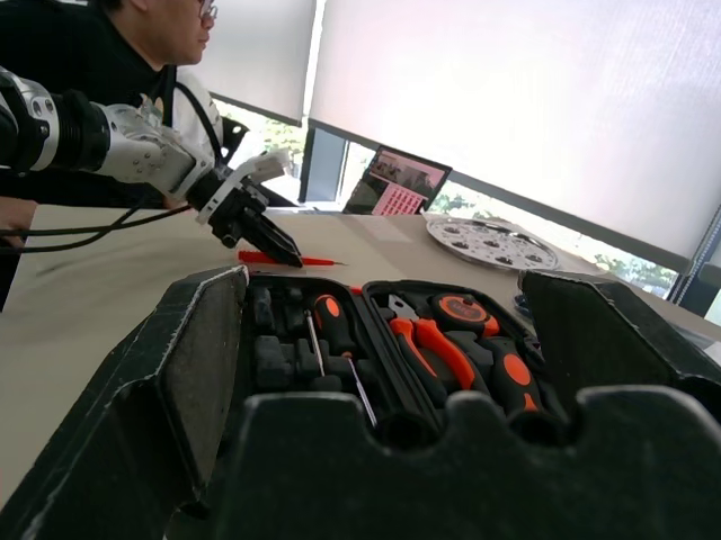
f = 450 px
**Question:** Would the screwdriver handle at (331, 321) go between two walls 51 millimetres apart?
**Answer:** Yes

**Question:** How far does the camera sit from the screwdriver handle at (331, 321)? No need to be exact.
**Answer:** 366 millimetres

